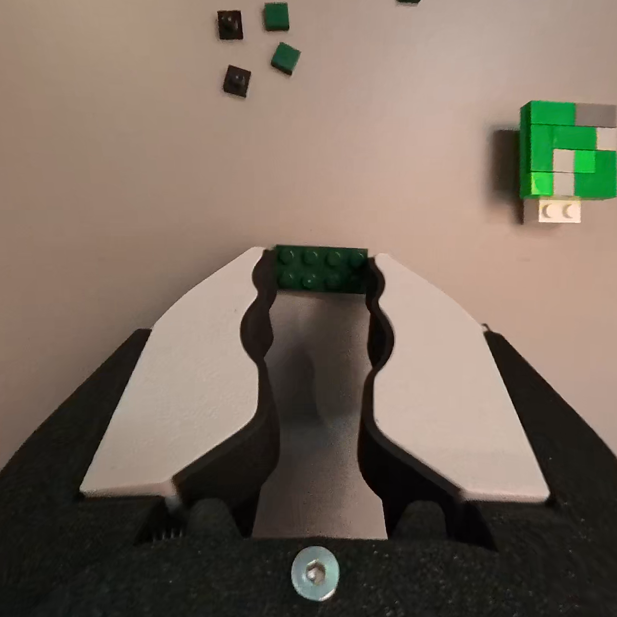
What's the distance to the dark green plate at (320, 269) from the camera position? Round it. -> about 6 in
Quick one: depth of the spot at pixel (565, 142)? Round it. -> about 5 in
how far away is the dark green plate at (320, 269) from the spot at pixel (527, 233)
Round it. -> about 3 in
